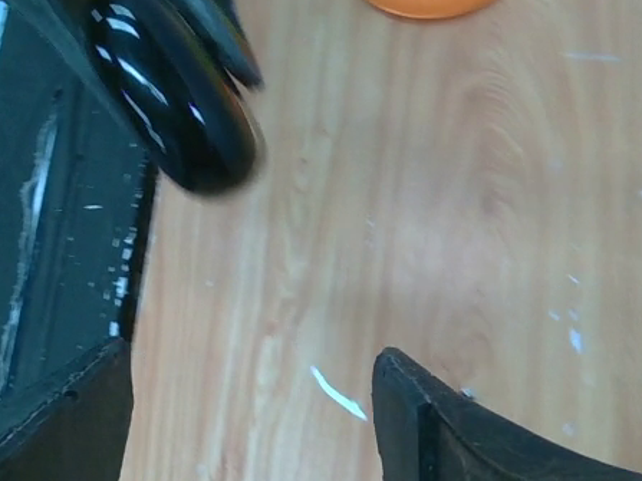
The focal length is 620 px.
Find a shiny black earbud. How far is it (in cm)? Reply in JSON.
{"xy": [165, 78], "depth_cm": 12.7}
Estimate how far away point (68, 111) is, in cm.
36.1
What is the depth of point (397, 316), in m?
0.287
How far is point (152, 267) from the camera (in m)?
0.328
